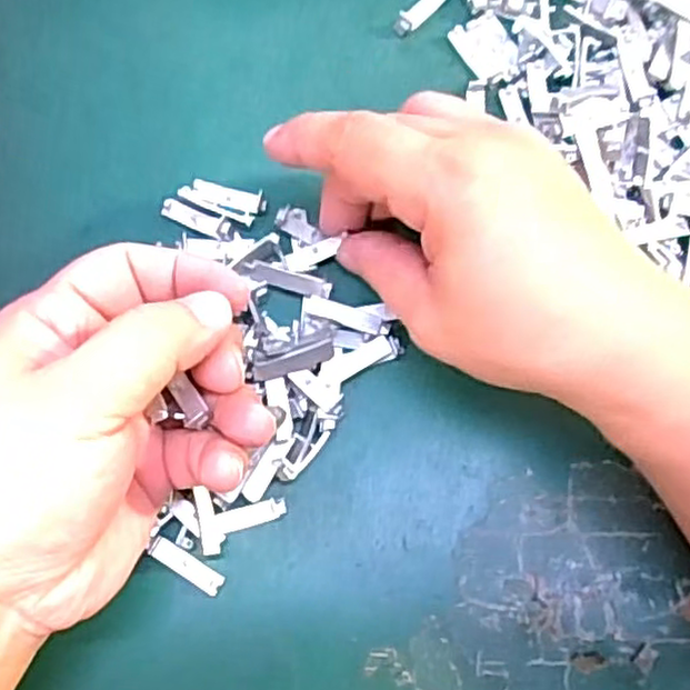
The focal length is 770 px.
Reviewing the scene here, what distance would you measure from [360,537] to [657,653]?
105 millimetres

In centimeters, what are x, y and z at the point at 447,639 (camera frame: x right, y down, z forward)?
(3.4, 9.8, 25.3)

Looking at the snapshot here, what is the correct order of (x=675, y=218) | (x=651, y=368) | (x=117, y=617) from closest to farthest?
(x=651, y=368), (x=117, y=617), (x=675, y=218)

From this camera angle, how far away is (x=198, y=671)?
0.799 ft

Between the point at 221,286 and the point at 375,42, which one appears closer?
the point at 221,286

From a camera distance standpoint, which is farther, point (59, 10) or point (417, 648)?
point (59, 10)

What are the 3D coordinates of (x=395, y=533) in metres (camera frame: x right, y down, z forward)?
(0.017, 0.065, 0.262)

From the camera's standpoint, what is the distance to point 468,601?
25.7cm

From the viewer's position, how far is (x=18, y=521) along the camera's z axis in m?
0.174

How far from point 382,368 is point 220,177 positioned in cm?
9.7

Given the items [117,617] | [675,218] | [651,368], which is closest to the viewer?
[651,368]

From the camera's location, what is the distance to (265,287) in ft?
0.918

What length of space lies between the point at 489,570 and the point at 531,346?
0.281 feet

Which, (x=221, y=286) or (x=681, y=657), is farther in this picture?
(x=681, y=657)

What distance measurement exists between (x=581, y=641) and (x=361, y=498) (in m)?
0.087

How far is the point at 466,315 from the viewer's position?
0.226 metres

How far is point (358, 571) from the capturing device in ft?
0.845

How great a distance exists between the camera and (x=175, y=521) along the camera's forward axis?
0.251m

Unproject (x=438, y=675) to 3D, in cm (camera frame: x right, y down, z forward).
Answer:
(3.1, 10.9, 24.9)

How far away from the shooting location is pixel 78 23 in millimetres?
312

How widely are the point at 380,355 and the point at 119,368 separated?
4.31 inches

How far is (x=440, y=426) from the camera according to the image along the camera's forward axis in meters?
0.274

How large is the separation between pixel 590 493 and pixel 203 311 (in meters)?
0.151
